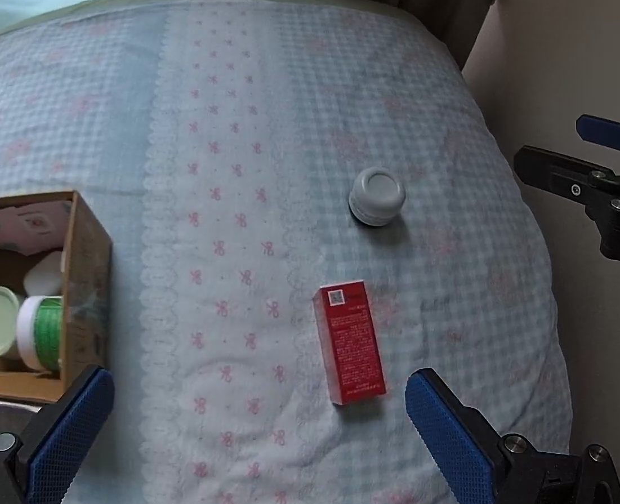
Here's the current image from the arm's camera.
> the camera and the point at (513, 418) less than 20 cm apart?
No
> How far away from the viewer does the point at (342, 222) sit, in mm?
Depth: 369 mm.
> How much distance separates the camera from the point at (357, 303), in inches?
Roughly 11.8 in from the viewpoint.
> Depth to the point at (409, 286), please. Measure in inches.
Somewhere near 13.9 in.
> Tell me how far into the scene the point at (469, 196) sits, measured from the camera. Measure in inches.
Roughly 16.4 in.
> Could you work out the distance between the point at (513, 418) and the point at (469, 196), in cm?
The distance is about 27.6 cm.
